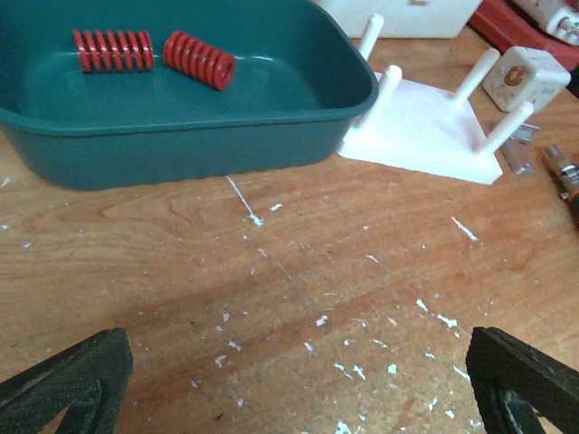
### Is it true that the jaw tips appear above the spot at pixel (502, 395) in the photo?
Yes

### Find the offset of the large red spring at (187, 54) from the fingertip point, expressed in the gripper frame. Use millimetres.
Left 90 millimeters; up 71 millimeters; forward 237 millimeters

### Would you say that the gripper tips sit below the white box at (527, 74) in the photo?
Yes

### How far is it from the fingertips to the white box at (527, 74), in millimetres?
435 millimeters

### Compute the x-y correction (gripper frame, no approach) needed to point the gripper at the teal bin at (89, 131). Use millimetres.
Left 100 millimeters; up 38 millimeters

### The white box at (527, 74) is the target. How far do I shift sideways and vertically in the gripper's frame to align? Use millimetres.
Right 253 millimeters; up 52 millimeters

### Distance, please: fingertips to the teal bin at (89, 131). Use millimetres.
143 millimeters

